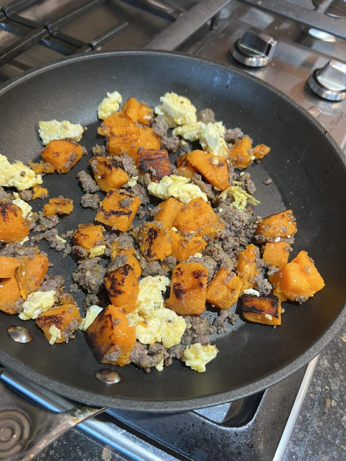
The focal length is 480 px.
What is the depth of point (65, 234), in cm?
33.3
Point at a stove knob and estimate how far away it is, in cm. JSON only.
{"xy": [254, 48], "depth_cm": 44.7}
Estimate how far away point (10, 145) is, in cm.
35.4
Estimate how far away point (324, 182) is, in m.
0.354
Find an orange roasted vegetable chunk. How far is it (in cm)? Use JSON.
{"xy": [112, 336], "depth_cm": 27.8}
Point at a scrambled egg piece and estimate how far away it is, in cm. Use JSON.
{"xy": [175, 189], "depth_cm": 34.3}
